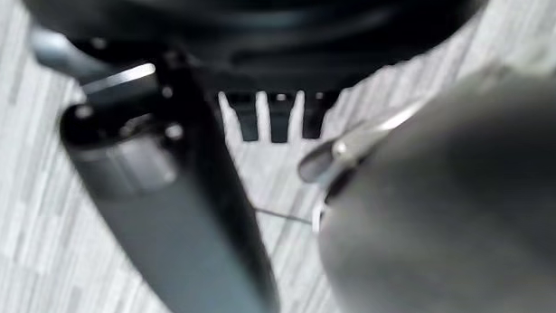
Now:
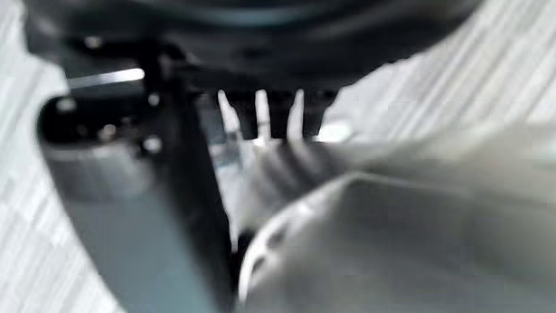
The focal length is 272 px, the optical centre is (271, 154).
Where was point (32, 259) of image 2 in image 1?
[22, 292]
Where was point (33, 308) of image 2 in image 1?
out of view
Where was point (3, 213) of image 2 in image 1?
out of view
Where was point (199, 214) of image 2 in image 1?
on the gripper
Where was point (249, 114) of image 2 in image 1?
on the gripper
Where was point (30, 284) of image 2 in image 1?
out of view
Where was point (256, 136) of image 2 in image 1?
on the gripper
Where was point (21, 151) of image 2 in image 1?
out of view
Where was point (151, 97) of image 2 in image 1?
on the gripper
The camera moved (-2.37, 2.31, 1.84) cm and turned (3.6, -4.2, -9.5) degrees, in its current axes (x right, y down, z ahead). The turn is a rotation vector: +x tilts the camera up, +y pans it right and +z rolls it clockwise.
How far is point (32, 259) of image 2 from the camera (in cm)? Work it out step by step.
In image 1: (22, 292)
Lens distortion: small
Corrected for the turn = (22, 292) rotated by (-3.6, 4.2, 9.5) degrees = (31, 264)
Disparity in y = 264 - 259 = 5 px, too small to triangulate
Depth by eye ≈ 70.1 cm
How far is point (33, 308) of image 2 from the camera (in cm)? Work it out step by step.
In image 1: out of view, so can't triangulate
Depth by eye ≈ 70.4 cm
